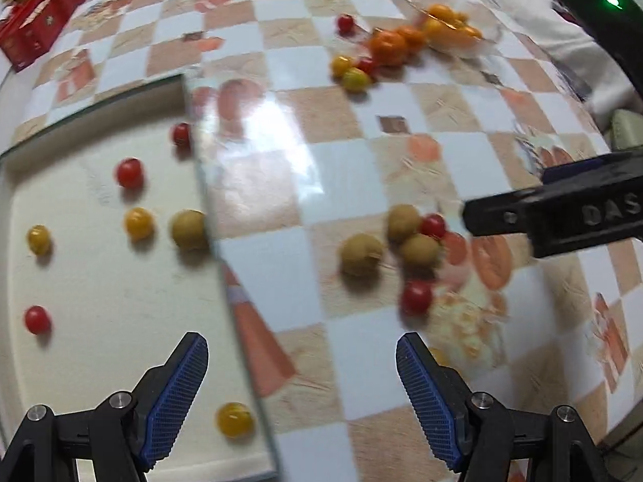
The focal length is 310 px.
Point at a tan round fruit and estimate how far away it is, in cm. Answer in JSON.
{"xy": [189, 235], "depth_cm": 18.5}
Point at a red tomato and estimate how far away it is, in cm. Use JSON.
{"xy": [416, 300], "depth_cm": 18.2}
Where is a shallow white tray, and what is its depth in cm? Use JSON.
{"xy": [121, 304], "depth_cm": 18.7}
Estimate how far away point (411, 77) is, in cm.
26.5
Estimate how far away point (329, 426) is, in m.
0.175
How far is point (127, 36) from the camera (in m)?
0.286
